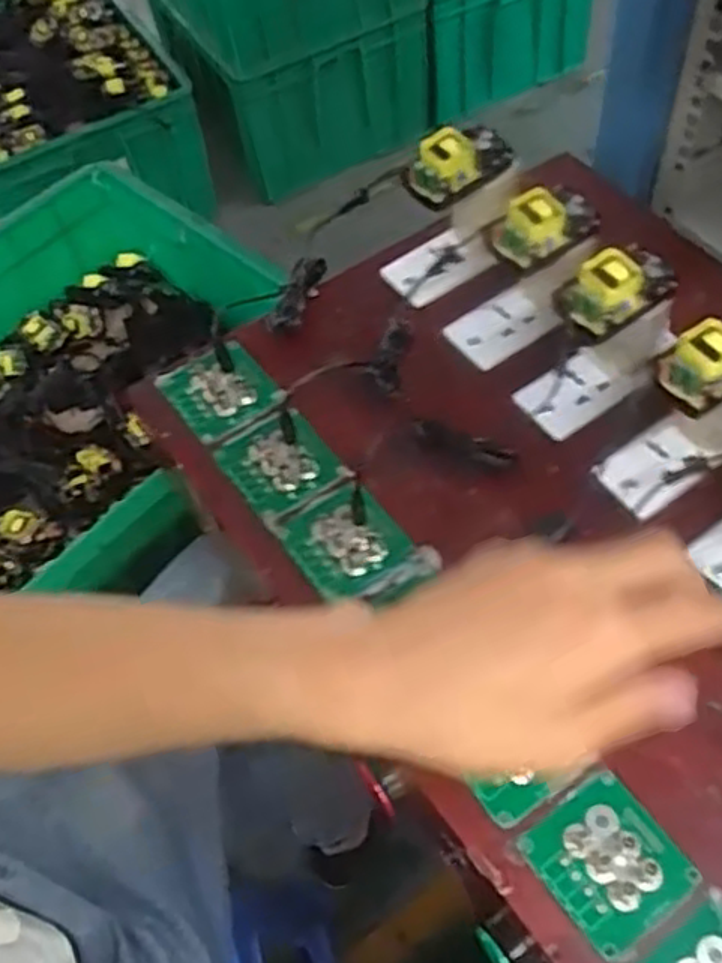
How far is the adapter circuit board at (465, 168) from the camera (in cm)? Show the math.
Endpoints: (407, 190), (498, 133)
Physical size ≈ 7.1 cm
Apparent size = √((498 - 407)² + (190 - 133)²) = 107 px
Focal length ≈ 900 px
Depth = focal length × physical size / apparent size = 900 × 7.1 / 107 = 59.7 cm
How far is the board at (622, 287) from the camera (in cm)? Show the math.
Endpoints: (563, 318), (659, 257)
Physical size ≈ 6.6 cm
Apparent size = √((659 - 563)² + (318 - 257)²) = 114 px
Depth = focal length × physical size / apparent size = 900 × 6.6 / 114 = 52.1 cm
